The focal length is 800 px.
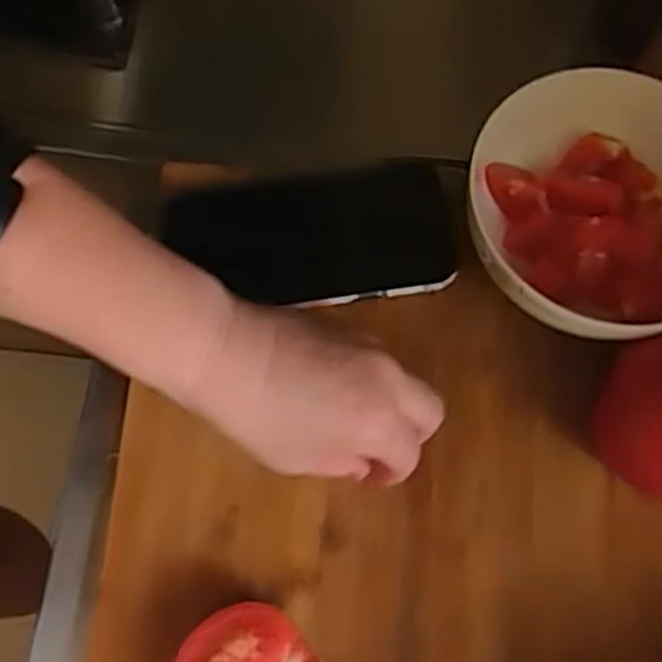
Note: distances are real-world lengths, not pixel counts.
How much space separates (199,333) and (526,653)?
23.1 cm

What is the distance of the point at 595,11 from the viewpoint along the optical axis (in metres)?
0.598

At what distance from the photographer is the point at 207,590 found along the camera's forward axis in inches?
16.53

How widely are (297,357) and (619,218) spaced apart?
206 mm

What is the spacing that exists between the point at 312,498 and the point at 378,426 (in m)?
0.093

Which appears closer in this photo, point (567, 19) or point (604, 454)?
point (604, 454)

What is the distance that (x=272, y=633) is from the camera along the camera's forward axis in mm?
372

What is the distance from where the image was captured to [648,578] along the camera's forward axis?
41.8cm

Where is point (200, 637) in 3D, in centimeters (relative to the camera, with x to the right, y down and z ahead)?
(-5.9, 14.0, 37.6)

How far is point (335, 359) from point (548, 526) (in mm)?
157

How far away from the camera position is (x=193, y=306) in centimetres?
34.3

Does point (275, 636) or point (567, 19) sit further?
point (567, 19)

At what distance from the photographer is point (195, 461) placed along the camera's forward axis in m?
0.425

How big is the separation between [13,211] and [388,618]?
0.869 feet

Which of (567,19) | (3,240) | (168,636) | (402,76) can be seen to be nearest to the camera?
(3,240)

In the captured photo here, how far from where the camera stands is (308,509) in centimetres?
42.5

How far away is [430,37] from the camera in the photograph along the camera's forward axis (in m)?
0.669

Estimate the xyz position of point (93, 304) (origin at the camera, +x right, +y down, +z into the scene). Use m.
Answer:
(-0.094, -0.011, 0.323)

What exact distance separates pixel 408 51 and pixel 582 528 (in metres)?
0.436

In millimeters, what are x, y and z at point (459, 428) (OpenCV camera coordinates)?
(71, 53, 439)

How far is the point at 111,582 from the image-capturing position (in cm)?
41.8

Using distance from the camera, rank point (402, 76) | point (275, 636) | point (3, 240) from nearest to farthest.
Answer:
point (3, 240)
point (275, 636)
point (402, 76)

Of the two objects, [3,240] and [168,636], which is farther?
[168,636]
